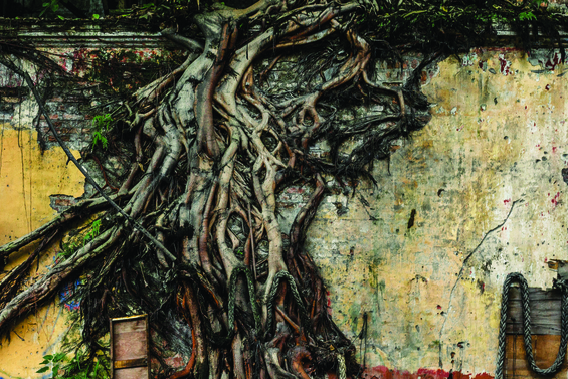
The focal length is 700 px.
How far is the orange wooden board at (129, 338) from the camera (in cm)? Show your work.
Opposite edges: (129, 317), (129, 359)
Actual span ~ 32.3 cm
Span in the image = 359 - 317 = 42 px
Depth = focal length * actual span / span in the image = 700 * 32.3 / 42 = 538.3 cm
